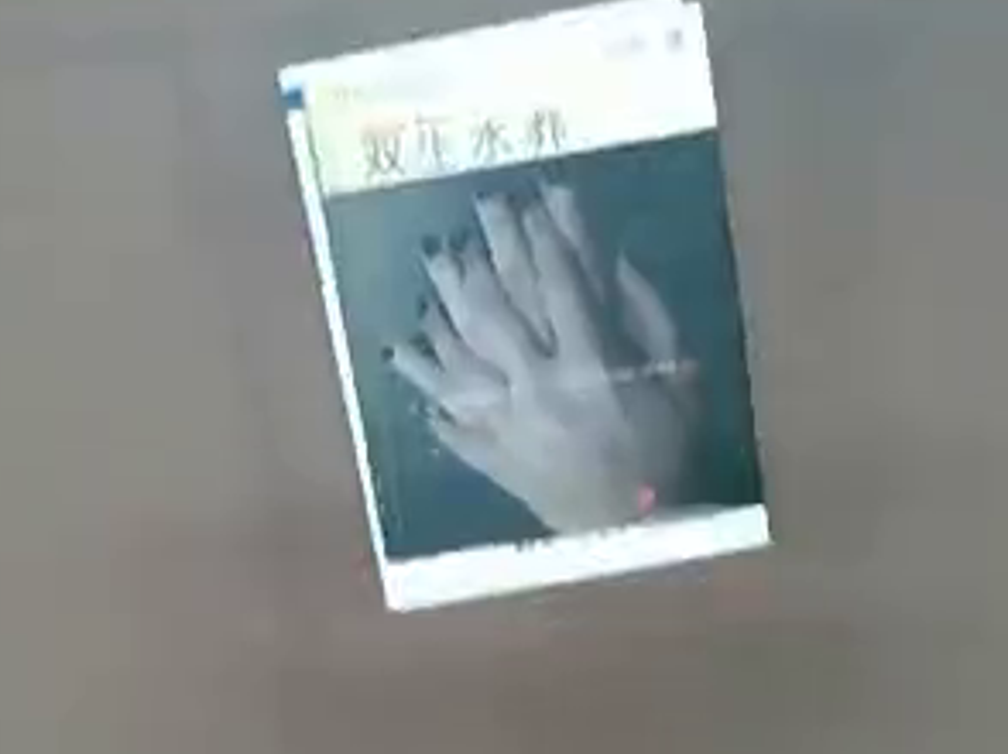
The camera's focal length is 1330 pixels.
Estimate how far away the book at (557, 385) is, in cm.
56.4
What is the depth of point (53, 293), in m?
0.62
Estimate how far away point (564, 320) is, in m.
0.56
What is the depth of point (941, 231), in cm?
59.8
